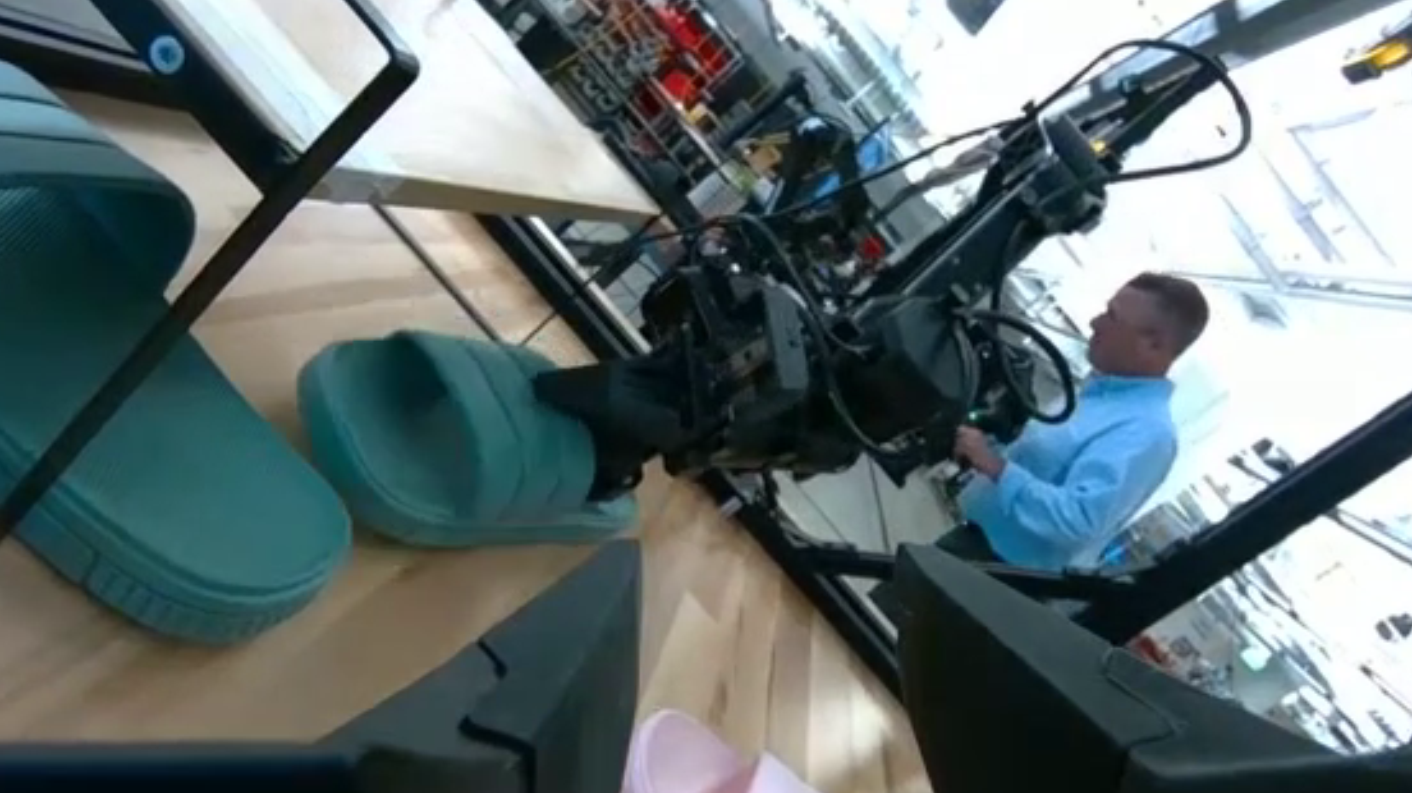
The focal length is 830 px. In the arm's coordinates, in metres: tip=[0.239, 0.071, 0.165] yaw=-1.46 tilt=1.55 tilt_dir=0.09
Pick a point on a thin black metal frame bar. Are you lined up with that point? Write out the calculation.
Thin black metal frame bar: pixel (287, 172)
Going straight down, the gripper lands: below the picture
Error right in the picture ≈ -0.100 m
Error up in the picture ≈ 0.087 m
Picture right, in the arm's axes = (cos(yaw), sin(yaw)) = (cos(-1.46), sin(-1.46)) = (0.111, -0.994)
Picture up, in the arm's axes = (-sin(yaw), cos(yaw)) = (0.994, 0.111)
Move = error right × picture right + error up × picture up = -0.100 × (0.111, -0.994) + 0.087 × (0.994, 0.111) = (0.075, 0.109) m
Goal = tip + move = (0.239, 0.071) + (0.075, 0.109) = (0.314, 0.180) m
Length of the move = √(0.075² + 0.109²) = 0.132 m
Lined up (within 0.02 m)? 0.132 ≥ 0.02, so no
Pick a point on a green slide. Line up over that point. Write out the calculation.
Green slide: pixel (459, 461)
Going straight down, the gripper lands: below the picture
Error right in the picture ≈ -0.020 m
Error up in the picture ≈ 0.211 m
Picture right, in the arm's axes = (cos(yaw), sin(yaw)) = (cos(-1.46), sin(-1.46)) = (0.111, -0.994)
Picture up, in the arm's axes = (-sin(yaw), cos(yaw)) = (0.994, 0.111)
Move = error right × picture right + error up × picture up = -0.020 × (0.111, -0.994) + 0.211 × (0.994, 0.111) = (0.208, 0.043) m
Goal = tip + move = (0.239, 0.071) + (0.208, 0.043) = (0.447, 0.114) m
Length of the move = √(0.208² + 0.043²) = 0.212 m
Lined up to begin with (within 0.02 m)? 0.212 ≥ 0.02, so no
